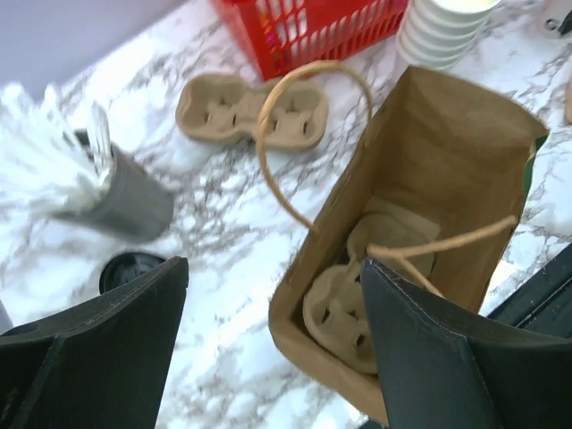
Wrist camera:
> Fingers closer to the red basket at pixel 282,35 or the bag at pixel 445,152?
bag
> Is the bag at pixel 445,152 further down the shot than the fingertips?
no
